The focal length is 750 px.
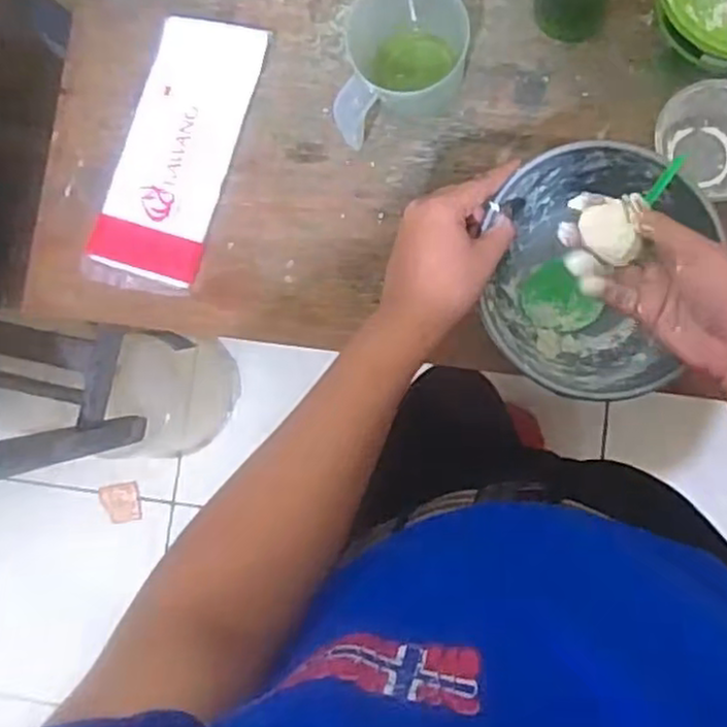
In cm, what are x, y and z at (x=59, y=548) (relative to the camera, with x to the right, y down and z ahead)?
(-62.8, 37.2, 171.4)

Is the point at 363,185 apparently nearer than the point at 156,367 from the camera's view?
Yes

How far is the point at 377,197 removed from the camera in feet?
2.280

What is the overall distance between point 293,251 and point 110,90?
241mm

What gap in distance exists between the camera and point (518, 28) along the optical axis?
2.211 ft

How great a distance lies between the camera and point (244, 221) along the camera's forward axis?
28.20 inches

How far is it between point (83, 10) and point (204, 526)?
0.552 meters

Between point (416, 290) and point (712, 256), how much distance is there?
8.04 inches

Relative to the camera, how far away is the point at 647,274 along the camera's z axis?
52.5 cm

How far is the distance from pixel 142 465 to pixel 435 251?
1218 millimetres

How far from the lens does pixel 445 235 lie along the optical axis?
0.527 meters

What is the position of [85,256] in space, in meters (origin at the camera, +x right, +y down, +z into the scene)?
(-0.259, -0.108, 0.735)

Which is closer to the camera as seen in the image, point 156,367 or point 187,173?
point 187,173

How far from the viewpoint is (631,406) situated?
1.317 metres

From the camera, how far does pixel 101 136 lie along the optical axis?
0.735 meters

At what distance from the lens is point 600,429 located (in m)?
1.335

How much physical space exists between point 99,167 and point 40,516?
1.138 meters

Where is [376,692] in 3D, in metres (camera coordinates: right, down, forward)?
(0.007, 0.117, 0.289)

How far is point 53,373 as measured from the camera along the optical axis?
112.8 centimetres

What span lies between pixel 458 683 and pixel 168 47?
63.6cm
